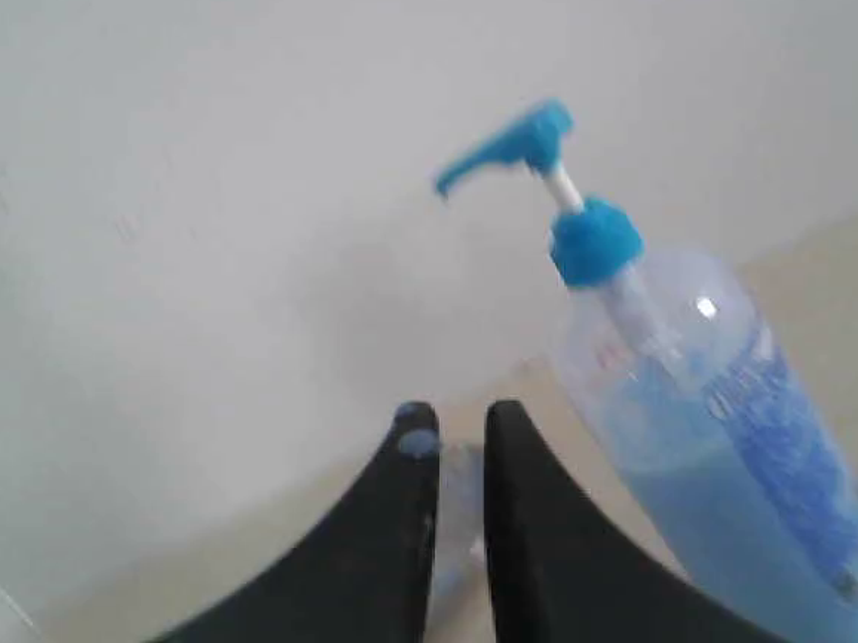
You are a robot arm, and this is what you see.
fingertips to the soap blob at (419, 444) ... 0.02 m
